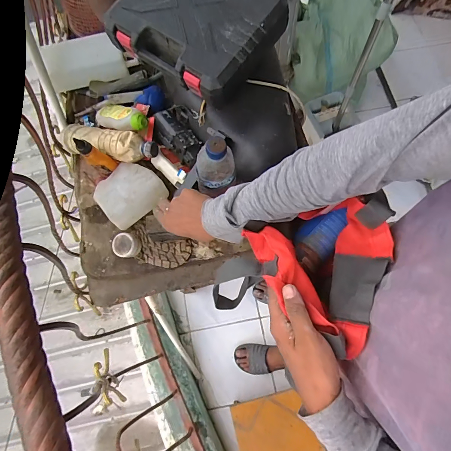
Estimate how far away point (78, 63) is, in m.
0.704
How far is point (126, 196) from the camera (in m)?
0.607
